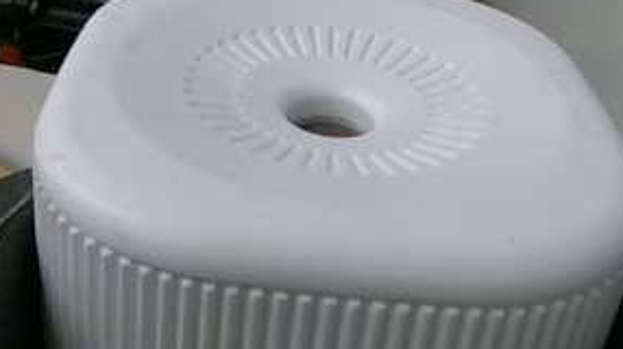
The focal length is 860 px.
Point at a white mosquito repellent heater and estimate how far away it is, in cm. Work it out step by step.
Position in the image: (345, 210)
Edges: (43, 258), (615, 308)
Apparent size = sqrt((615 - 43)**2 + (308 - 258)**2) = 574 px
Real size ~ 4.8 cm
Distance from the camera = focal length * real size / apparent size = 860 * 4.8 / 574 = 7.2 cm
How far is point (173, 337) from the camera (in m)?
0.067
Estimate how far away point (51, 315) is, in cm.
7.7
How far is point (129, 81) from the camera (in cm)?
8.2
